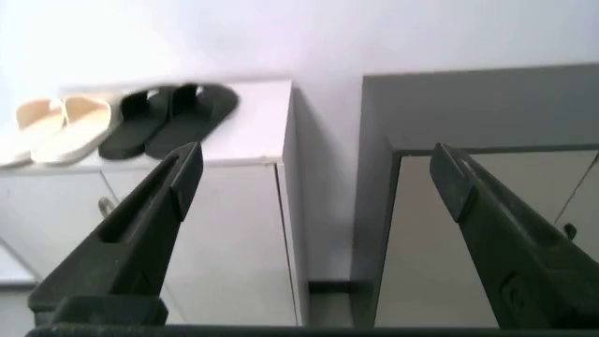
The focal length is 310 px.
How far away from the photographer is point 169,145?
1.400 ft

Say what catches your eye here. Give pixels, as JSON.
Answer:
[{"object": "black slippers", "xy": [168, 107]}]

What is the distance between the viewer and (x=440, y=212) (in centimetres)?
45.9

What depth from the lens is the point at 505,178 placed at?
419 mm
